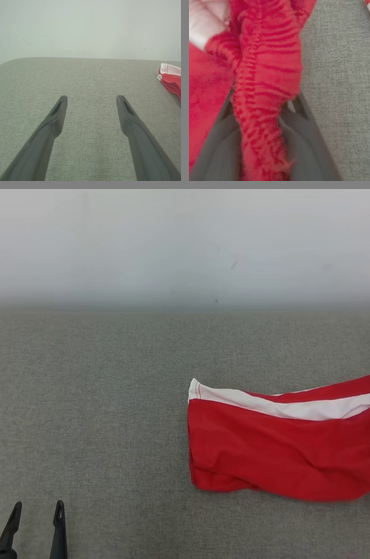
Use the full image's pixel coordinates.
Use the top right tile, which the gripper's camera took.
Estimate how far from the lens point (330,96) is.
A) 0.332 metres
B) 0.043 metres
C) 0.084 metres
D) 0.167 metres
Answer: D
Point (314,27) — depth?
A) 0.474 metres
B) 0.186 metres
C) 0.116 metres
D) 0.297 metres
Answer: B
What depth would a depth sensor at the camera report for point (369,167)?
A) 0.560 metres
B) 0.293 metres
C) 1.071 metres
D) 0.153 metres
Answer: D
